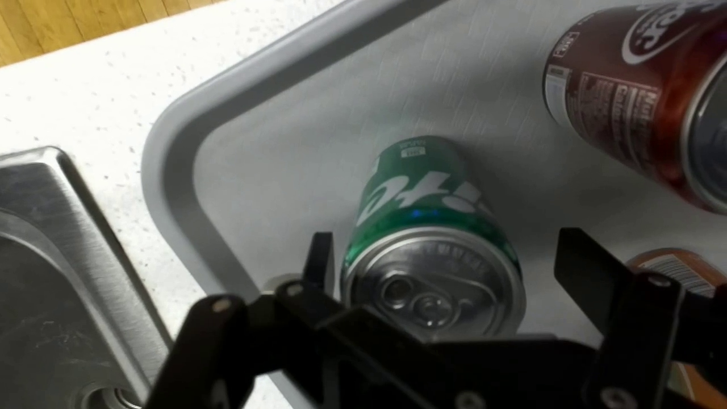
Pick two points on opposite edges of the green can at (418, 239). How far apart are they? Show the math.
Actual span ≈ 4.7 cm
Edge pixels: (349, 245), (502, 232)
Span in pixels = √((502 - 349)² + (245 - 232)²) = 154 px
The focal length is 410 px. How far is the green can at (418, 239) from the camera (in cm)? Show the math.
Distance = focal length · actual span / span in pixels = 410 · 4.7 / 154 = 12.5 cm
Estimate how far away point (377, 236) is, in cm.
12.3
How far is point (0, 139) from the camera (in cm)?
22.5
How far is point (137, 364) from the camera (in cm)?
27.9
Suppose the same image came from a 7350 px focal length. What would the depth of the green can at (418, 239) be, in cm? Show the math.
Distance = focal length · actual span / span in pixels = 7350 · 4.7 / 154 = 224.3 cm
